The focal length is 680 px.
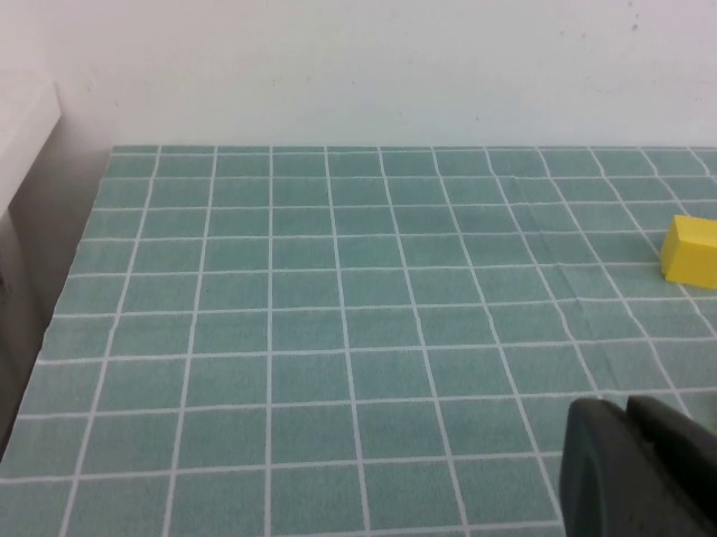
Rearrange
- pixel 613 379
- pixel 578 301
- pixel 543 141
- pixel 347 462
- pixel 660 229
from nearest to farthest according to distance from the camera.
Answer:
pixel 347 462 < pixel 613 379 < pixel 578 301 < pixel 660 229 < pixel 543 141

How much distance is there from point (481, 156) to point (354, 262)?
21.3 centimetres

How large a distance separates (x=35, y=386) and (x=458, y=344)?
10.20 inches

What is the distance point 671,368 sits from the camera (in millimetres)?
438

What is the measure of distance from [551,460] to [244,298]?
0.226m

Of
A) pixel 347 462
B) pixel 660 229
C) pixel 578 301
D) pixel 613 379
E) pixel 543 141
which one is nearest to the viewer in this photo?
pixel 347 462

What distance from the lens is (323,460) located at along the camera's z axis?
0.371 m

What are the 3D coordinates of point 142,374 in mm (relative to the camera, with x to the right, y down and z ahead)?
(-132, 59, 413)

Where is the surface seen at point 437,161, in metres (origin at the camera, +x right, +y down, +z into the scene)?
(0.071, -0.109, 0.642)

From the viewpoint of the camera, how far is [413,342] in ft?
1.464

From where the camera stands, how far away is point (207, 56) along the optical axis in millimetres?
589

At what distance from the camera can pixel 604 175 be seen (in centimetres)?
63.6

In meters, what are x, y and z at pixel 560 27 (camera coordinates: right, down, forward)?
(0.173, -0.218, 0.598)

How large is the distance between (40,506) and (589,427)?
0.321 metres

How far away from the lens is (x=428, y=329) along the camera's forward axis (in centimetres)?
45.7

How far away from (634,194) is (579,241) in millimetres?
103

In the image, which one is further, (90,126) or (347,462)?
(90,126)

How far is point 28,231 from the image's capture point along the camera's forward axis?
0.690 metres

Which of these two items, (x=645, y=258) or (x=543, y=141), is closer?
(x=645, y=258)

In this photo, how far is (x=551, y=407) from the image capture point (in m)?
0.408

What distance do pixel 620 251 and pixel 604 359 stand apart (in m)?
0.131

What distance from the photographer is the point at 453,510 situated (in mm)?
351

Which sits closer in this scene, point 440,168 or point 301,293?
point 301,293
